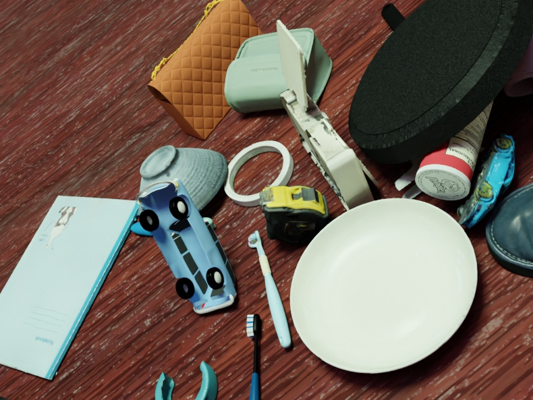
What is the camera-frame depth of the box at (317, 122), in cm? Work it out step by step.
Opposite edges: (276, 23), (373, 198)
Actual size parallel to the image plane ~ 21.1 cm
Size in pixels = sqrt((373 - 276)**2 + (198 - 23)**2) = 200 px
Focal length ~ 620 px
Distance = focal length * actual size / size in pixels = 620 * 21.1 / 200 = 65.4 cm
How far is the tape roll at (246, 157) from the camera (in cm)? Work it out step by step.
Opposite edges: (226, 194), (288, 149)
Actual size parallel to the image plane ~ 9.5 cm
Size in pixels = sqrt((288 - 226)**2 + (194 - 149)**2) = 77 px
Distance = focal length * actual size / size in pixels = 620 * 9.5 / 77 = 76.5 cm
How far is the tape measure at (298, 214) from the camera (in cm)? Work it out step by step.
Opposite edges: (261, 210), (328, 210)
Actual size parallel to the image plane ~ 7.2 cm
Size in pixels = 328 - 261 = 67 px
Distance = focal length * actual size / size in pixels = 620 * 7.2 / 67 = 66.6 cm
